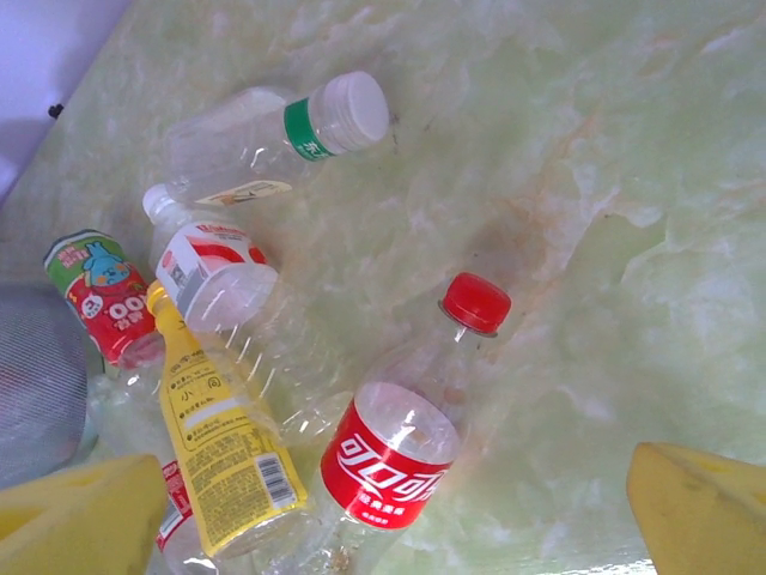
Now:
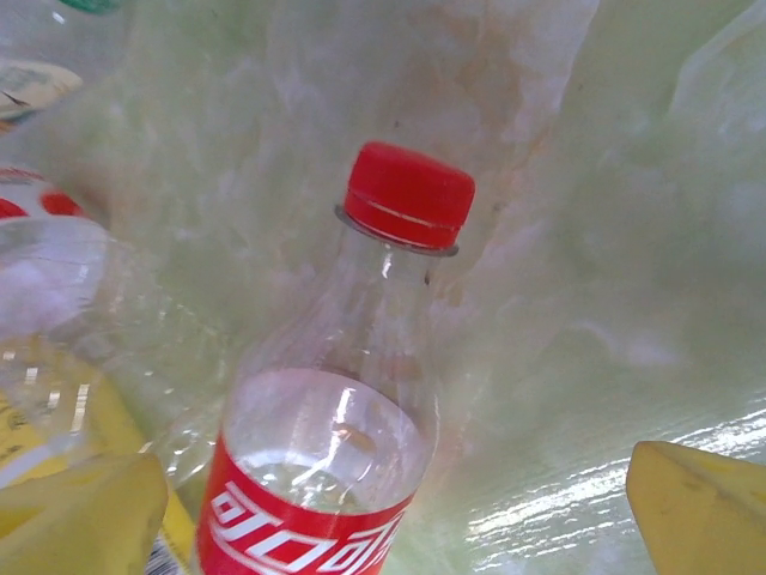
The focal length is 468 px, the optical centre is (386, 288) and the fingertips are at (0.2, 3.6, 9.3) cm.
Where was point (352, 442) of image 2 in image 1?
[412, 435]
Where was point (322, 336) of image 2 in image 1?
[412, 368]
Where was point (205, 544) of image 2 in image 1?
[331, 468]
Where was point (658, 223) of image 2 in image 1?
[608, 340]
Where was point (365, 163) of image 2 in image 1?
[458, 284]
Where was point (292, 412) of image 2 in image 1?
[385, 408]
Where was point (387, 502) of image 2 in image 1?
[436, 461]
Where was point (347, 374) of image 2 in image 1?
[420, 394]
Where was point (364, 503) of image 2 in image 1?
[425, 457]
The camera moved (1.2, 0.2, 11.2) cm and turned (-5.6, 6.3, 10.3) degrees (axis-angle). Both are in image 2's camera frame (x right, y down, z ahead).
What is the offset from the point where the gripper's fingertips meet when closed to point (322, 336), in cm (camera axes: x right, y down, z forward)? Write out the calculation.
In image 1: (412, 368)
Lens distortion: small
Without the rotation = (412, 368) rotated by (5.6, -6.3, -10.3) degrees = (370, 320)
Parallax in x = 370 - 322 = 48 px
Pixels from centre = 370 - 386 = -16 px
Depth = (focal length · move right - pixels from centre · move ahead) / parallax = (468 · 1.2 - (-16) · 11.2) / 48 = (561.6 - (-179.2)) / 48 = 740.8 / 48 = 15.4 cm
Right of the camera = (x - centre x) · depth / focal length = (322 - 386) · 15.4 / 468 = -2.1 cm
Down from the camera = (y - centre y) · depth / focal length = (336 - 288) · 15.4 / 468 = 1.6 cm
Offset = (right, down, depth) - fingertips = (-2.1, 1.6, 15.4) - (0.2, 3.6, 9.3) = (-2.3, -2.0, 6.1) cm
Is that point where the fingertips would close? no
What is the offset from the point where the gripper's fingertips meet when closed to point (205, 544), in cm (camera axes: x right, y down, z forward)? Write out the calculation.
In image 1: (331, 468)
Lens distortion: small
Without the rotation = (331, 468) rotated by (5.6, -6.3, -10.3) degrees = (310, 431)
Parallax in y = 431 - 544 = -113 px
Pixels from centre = 431 - 288 = 143 px
Depth = (focal length · move down - pixels from centre · move ahead) / parallax = (468 · 0.2 - 143 · 11.2) / (-113) = (93.6 - 1601.6) / (-113) = -1508 / (-113) = 13.3 cm
Right of the camera = (x - centre x) · depth / focal length = (205 - 386) · 13.3 / 468 = -5.1 cm
Down from the camera = (y - centre y) · depth / focal length = (544 - 288) · 13.3 / 468 = 7.3 cm
Offset = (right, down, depth) - fingertips = (-5.1, 7.3, 13.3) - (0.2, 3.6, 9.3) = (-5.3, 3.7, 4.0) cm
Is that point where the fingertips would close? no
